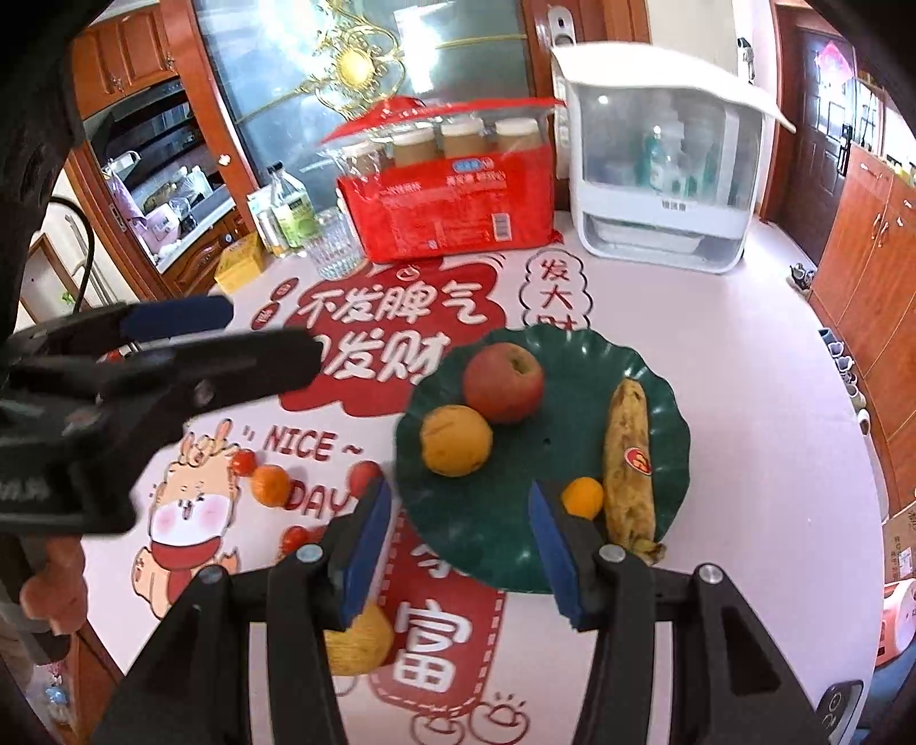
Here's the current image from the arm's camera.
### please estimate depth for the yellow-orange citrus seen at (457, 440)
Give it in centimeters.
24.3 cm

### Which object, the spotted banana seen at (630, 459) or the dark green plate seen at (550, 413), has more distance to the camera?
The dark green plate

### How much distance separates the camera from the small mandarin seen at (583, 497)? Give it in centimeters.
21.9 cm

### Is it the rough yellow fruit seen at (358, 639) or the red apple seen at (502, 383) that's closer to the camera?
The rough yellow fruit

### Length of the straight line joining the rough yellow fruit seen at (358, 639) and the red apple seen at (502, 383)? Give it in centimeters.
20.5 cm

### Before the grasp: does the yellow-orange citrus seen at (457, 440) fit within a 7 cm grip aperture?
Yep

